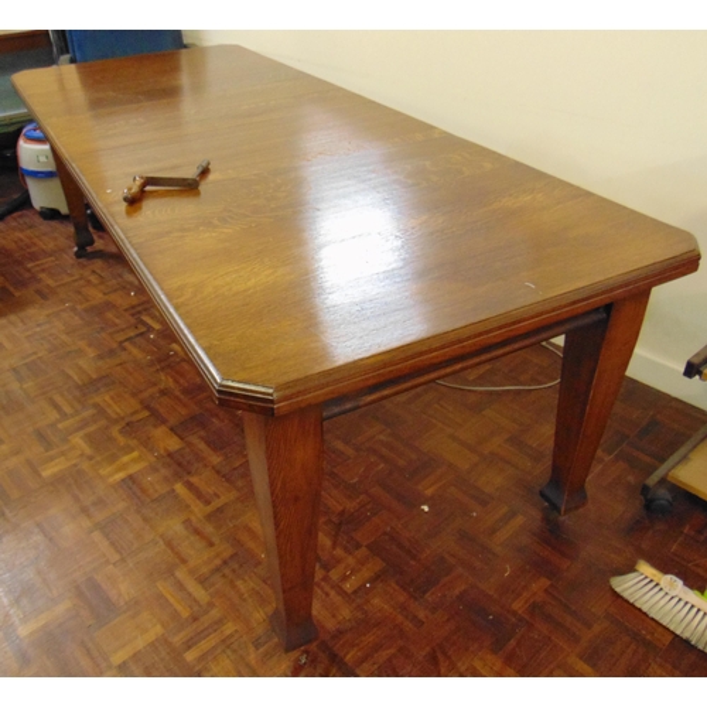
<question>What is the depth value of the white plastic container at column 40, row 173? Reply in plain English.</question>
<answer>The picture puts the white plastic container at column 40, row 173 at a depth of 4.78 m.</answer>
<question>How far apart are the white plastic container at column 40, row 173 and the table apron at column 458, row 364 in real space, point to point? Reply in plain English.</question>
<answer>The Euclidean distance from the white plastic container at column 40, row 173 to the table apron at column 458, row 364 measures 2.84 m.</answer>
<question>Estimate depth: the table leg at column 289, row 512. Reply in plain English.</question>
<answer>Judging by eye, the table leg at column 289, row 512 is 2.62 m from the camera.</answer>
